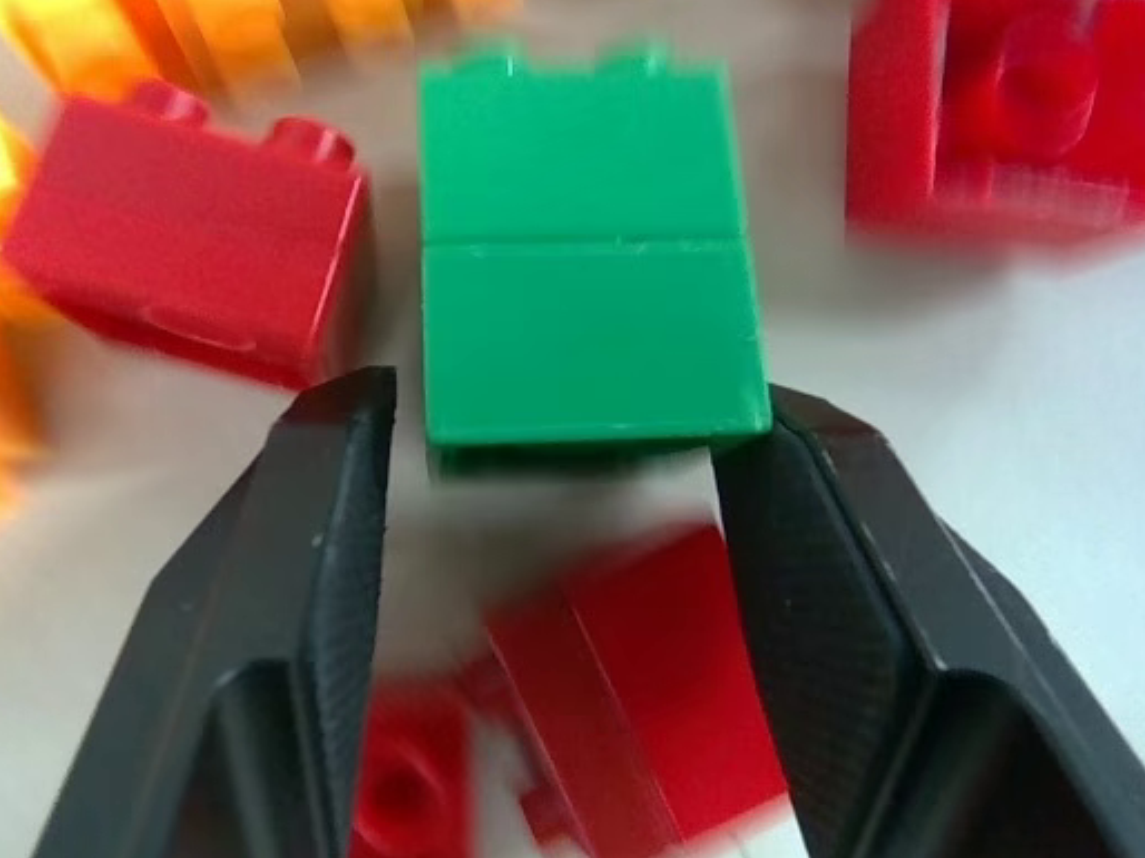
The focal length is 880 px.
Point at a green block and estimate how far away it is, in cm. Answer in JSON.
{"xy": [589, 284], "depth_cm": 8.6}
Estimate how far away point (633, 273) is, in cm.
8.7
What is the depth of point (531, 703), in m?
0.089
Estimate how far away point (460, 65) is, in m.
0.095
